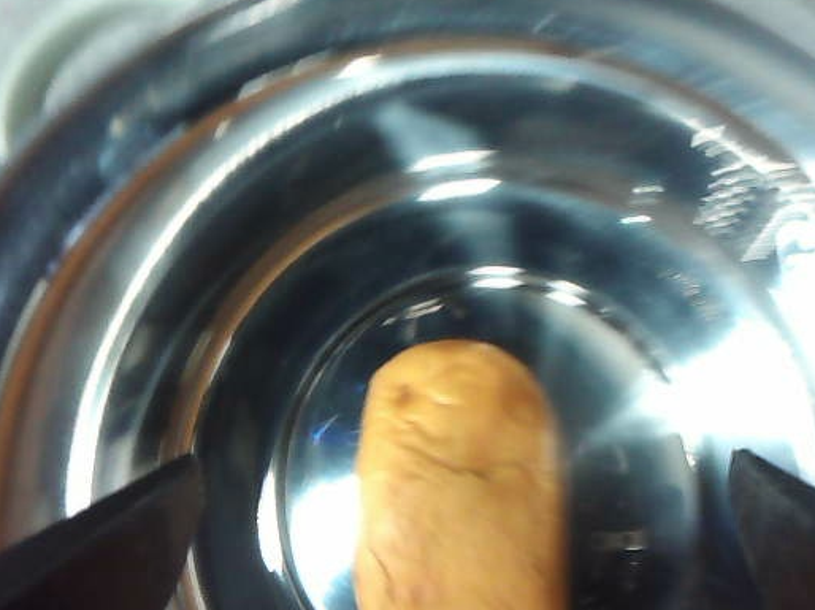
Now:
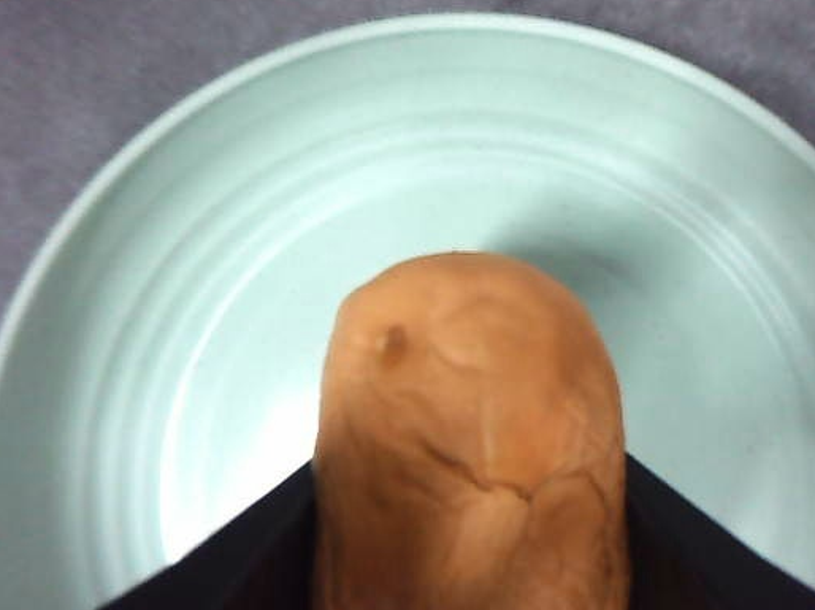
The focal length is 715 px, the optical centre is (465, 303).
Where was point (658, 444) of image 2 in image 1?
out of view
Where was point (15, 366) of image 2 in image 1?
out of view
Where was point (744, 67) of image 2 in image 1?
out of view
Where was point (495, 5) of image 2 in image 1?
out of view
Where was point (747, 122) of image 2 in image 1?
out of view
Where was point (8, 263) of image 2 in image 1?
out of view
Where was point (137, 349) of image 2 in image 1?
out of view
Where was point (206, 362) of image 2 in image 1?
out of view
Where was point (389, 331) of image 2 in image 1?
moved
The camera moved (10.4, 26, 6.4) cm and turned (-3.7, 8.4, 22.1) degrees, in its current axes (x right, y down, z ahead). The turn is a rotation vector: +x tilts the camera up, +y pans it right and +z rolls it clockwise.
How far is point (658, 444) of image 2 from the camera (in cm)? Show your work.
Match in image 1: out of view, so can't triangulate
Depth ~ 15.7 cm
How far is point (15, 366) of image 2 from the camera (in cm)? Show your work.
Match in image 1: out of view, so can't triangulate
Depth ~ 15.2 cm
